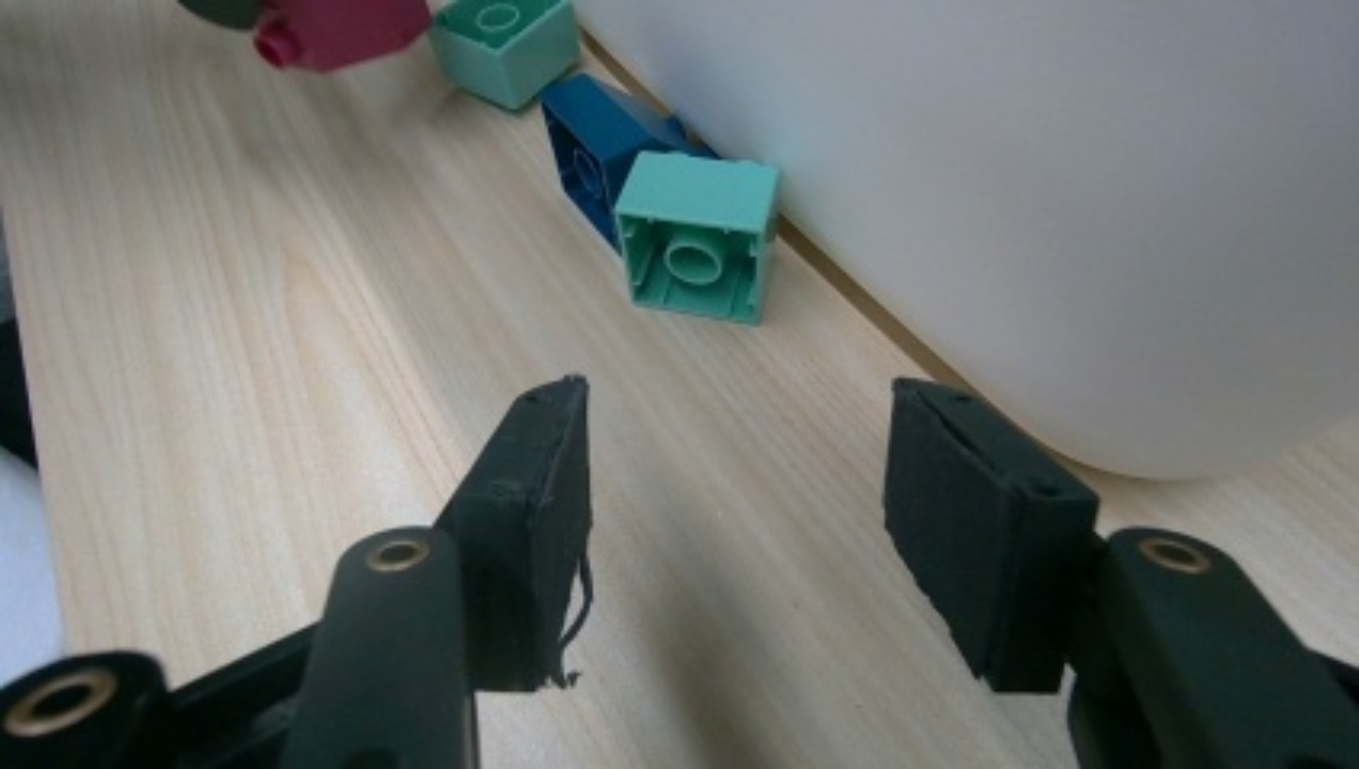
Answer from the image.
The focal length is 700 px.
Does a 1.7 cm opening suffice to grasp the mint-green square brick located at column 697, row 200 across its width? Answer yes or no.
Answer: No
